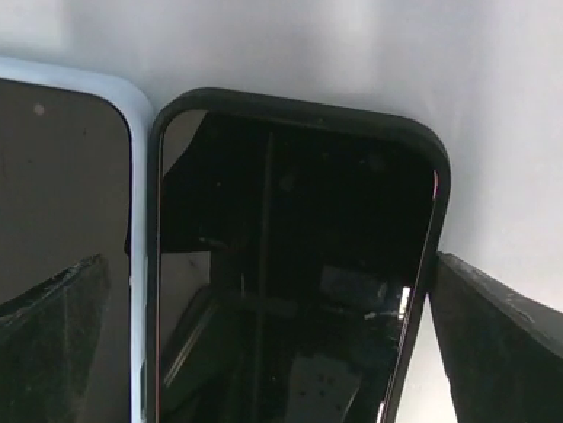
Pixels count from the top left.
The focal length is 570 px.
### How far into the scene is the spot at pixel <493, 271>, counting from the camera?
roughly 150 mm

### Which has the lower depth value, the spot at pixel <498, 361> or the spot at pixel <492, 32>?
the spot at pixel <498, 361>

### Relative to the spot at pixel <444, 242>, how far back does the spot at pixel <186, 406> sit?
roughly 32 mm

